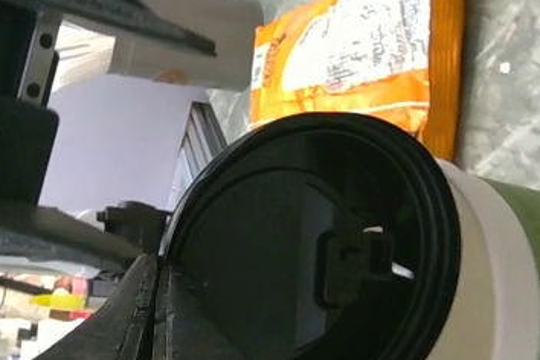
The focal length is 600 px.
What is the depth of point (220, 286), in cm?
15.1
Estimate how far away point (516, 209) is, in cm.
15.1
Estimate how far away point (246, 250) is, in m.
0.152
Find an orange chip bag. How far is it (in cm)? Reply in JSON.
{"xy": [374, 51], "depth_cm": 36.2}
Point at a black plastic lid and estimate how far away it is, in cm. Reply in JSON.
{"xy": [313, 235], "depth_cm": 15.5}
